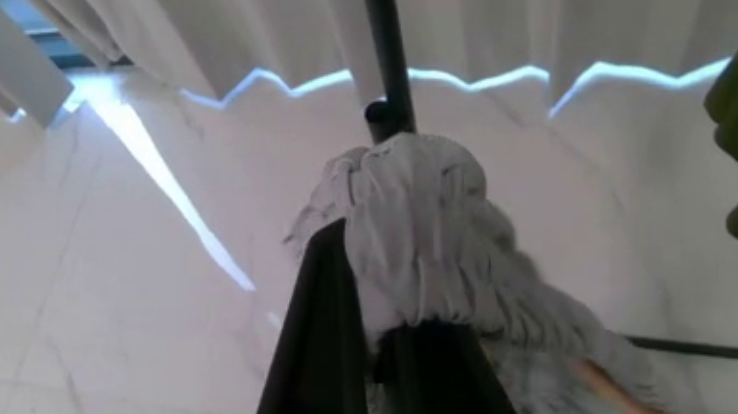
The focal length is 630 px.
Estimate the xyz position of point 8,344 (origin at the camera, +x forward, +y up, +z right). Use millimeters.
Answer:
(1347, -317, -837)

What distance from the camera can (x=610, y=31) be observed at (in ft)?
4.250

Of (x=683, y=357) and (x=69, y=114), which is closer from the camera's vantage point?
(x=683, y=357)

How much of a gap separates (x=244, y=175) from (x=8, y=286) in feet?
2.116

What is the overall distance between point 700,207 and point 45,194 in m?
1.504

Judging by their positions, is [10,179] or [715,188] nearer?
[715,188]

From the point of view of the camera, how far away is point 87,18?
4.845ft

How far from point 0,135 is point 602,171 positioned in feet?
5.145

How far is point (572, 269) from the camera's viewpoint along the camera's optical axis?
1.224 metres

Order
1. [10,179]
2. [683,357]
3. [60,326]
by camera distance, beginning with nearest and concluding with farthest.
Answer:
[683,357] < [60,326] < [10,179]

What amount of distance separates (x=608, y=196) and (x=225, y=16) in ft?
2.959

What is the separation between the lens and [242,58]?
1.530 m

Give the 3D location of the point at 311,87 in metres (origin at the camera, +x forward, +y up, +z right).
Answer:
(1.557, 0.294, -0.144)

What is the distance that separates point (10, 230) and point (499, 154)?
4.003 feet

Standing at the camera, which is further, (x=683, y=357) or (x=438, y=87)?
(x=438, y=87)

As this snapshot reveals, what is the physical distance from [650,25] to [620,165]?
0.270 metres

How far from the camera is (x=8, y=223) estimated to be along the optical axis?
1530 mm

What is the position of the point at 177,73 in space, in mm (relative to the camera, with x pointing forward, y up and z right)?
(1562, 337, -486)

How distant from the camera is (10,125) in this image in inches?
66.96

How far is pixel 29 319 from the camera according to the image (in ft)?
4.512

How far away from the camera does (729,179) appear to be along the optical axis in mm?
1251

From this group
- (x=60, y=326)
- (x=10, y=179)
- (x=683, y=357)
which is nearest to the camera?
(x=683, y=357)

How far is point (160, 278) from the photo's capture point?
1372 mm
